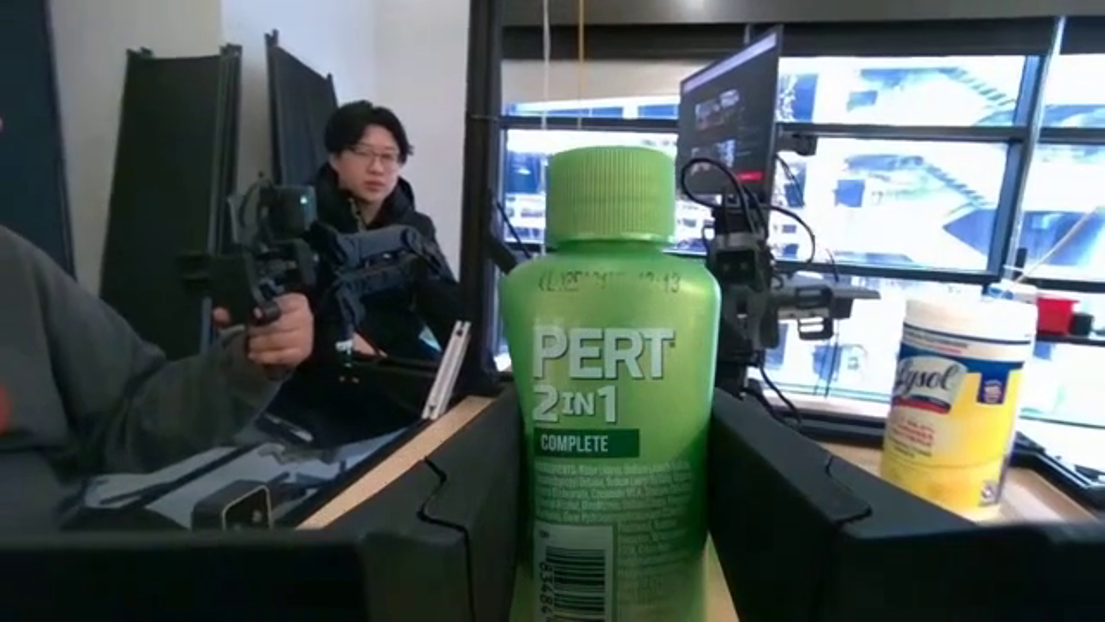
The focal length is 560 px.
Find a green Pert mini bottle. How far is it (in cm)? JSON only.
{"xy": [612, 304], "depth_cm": 8.5}
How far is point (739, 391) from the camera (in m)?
0.741
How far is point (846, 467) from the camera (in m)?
0.071
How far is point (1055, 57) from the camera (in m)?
2.969
